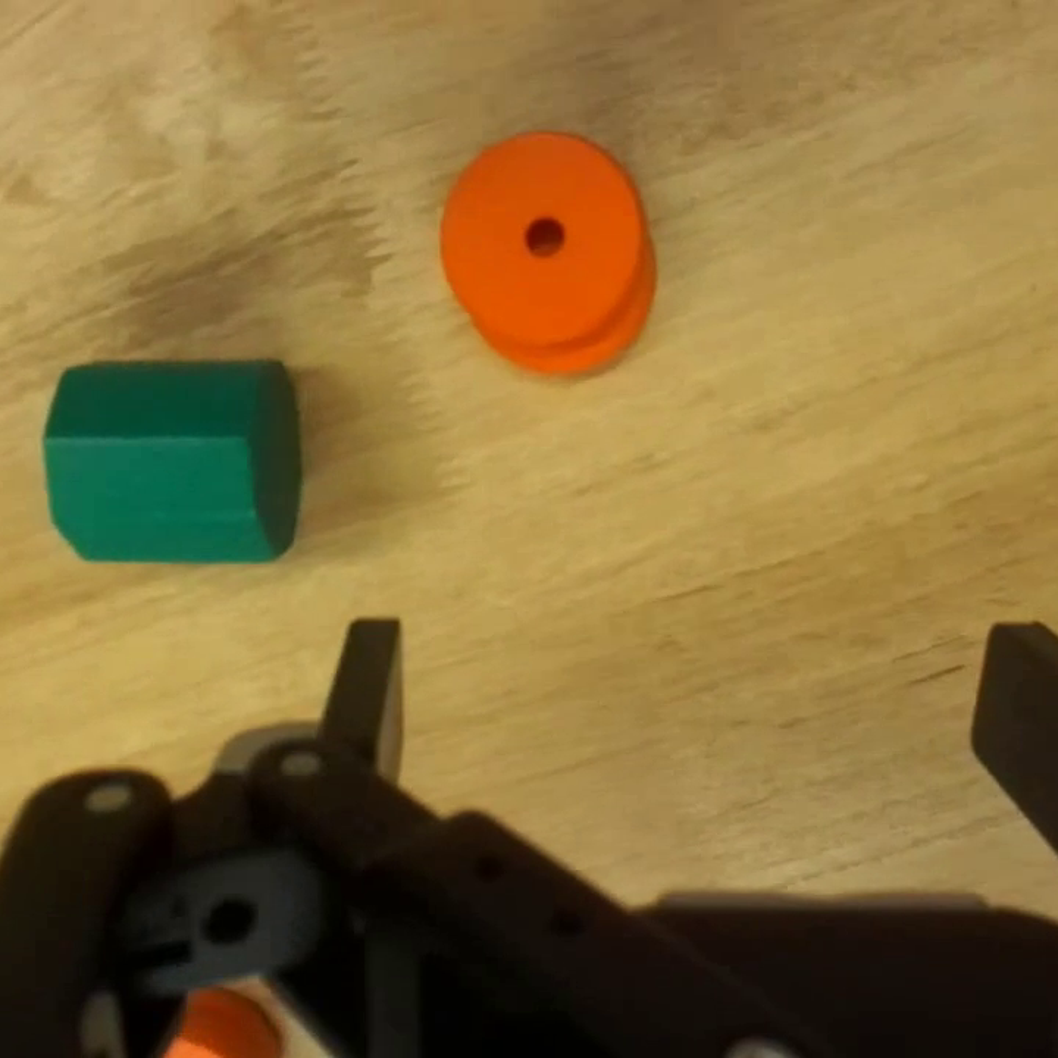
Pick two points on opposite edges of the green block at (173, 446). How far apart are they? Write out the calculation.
True span ~ 3.7 cm
Edges: (173, 362), (173, 563)
Span in the image = 563 - 362 = 201 px
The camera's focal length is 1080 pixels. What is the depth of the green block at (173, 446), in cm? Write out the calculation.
Distance = focal length * true span / span in the image = 1080 * 3.7 / 201 = 19.9 cm
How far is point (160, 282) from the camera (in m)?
0.220
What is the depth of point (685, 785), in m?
0.238
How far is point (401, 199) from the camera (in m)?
0.213
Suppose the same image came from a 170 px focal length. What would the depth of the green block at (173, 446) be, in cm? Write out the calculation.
Distance = focal length * true span / span in the image = 170 * 3.7 / 201 = 3.1 cm
